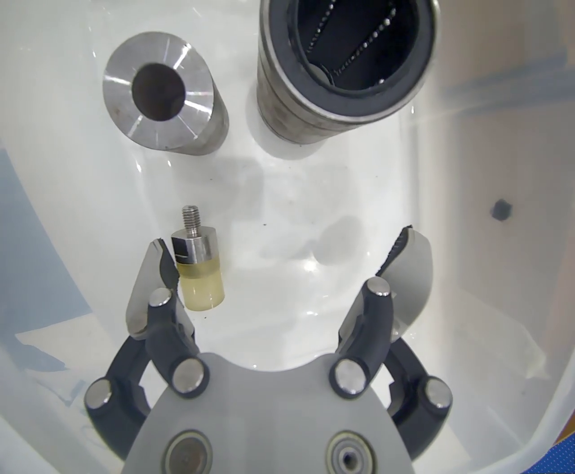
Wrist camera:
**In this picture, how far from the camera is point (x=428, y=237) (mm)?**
About 150 millimetres.

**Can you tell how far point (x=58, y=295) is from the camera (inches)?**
It's roughly 5.5 inches from the lens.

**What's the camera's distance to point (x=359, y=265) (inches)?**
Approximately 6.0 inches.

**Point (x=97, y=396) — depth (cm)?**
I'd estimate 6.2 centimetres.

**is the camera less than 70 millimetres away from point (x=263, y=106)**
no

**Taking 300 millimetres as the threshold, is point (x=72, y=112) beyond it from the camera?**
no

